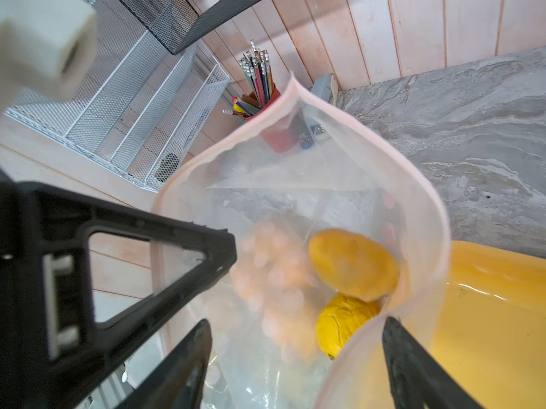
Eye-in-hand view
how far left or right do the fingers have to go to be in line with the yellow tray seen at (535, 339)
right: 22.1 centimetres

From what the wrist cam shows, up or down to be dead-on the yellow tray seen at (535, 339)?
down

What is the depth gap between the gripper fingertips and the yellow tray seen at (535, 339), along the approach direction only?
7.7 centimetres

